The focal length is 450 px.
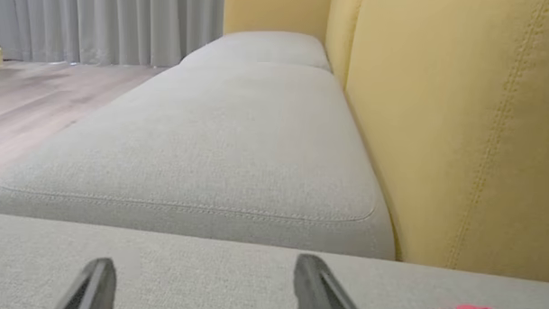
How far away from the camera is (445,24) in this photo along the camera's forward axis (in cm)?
59.0

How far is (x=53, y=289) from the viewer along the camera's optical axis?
0.276m

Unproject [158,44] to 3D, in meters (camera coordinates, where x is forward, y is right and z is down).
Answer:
(3.762, -0.966, -0.904)

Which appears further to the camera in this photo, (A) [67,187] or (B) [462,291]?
(A) [67,187]

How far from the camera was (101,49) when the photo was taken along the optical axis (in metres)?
3.778

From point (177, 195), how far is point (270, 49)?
4.802 feet

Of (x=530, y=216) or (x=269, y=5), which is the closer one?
(x=530, y=216)

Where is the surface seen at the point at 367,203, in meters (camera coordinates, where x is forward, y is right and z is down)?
(0.590, 0.116, 0.063)

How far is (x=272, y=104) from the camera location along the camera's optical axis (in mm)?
913

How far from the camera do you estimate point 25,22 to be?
372.8 centimetres

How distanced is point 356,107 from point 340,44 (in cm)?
60.6

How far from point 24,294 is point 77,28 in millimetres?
3956

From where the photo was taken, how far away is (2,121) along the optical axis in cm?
201.5

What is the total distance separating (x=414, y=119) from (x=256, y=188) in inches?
9.25

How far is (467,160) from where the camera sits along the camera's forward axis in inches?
19.13

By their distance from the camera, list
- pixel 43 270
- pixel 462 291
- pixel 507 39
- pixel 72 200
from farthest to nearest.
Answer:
pixel 72 200, pixel 507 39, pixel 462 291, pixel 43 270

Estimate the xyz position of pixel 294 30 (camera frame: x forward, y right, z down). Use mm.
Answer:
(2807, 98, -711)

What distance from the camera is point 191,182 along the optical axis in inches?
22.20

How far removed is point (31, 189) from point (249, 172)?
29.1 centimetres

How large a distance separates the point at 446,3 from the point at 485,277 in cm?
35.6

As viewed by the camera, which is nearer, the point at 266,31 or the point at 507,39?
the point at 507,39

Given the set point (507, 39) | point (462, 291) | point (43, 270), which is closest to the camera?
point (43, 270)

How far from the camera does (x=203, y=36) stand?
3762 mm
